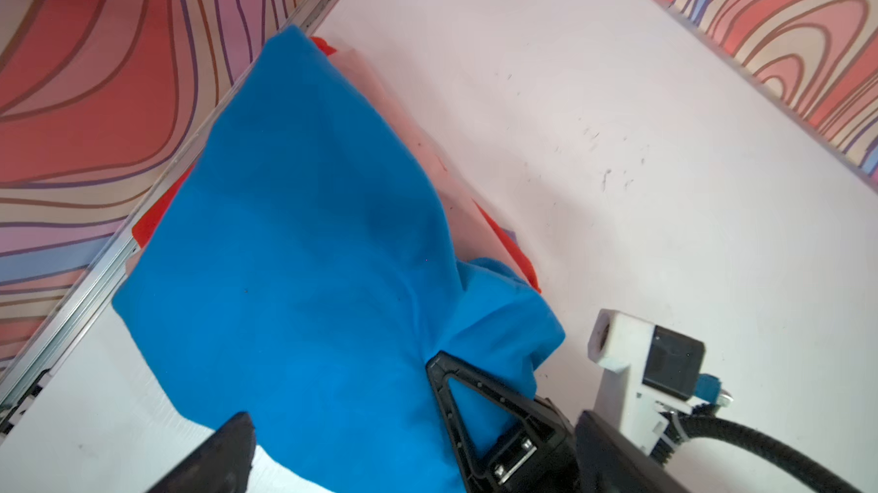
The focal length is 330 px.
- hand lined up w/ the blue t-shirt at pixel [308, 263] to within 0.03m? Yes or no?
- no
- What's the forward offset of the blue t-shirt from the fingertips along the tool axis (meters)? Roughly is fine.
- 0.08m
